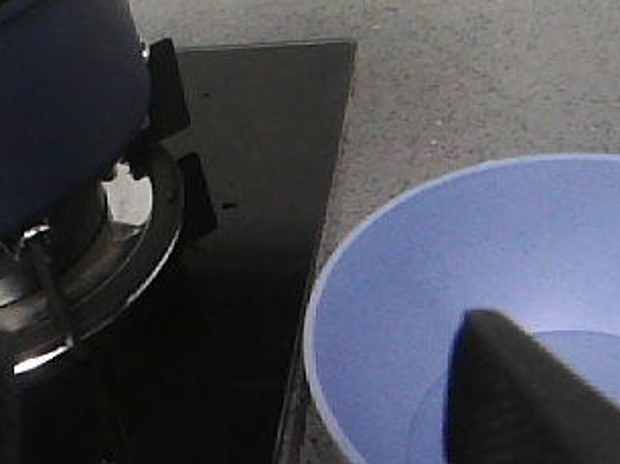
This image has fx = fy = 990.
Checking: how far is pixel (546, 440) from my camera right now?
9.0 cm
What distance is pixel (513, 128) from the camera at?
46.4 cm
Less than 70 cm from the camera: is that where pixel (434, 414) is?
Yes
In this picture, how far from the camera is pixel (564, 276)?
34.6 cm
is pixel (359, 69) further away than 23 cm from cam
Yes
